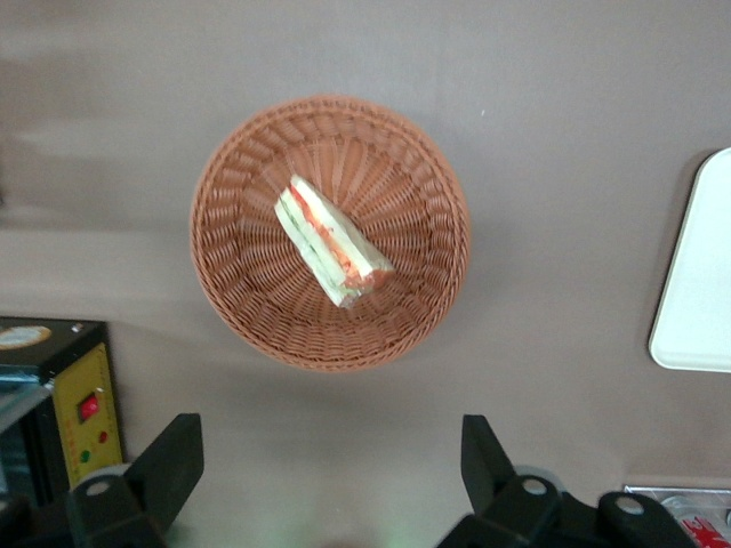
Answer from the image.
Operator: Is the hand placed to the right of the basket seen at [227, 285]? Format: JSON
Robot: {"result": true}
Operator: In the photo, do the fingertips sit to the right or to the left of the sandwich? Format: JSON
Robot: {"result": "right"}
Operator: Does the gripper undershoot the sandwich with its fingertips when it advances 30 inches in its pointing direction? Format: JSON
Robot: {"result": false}
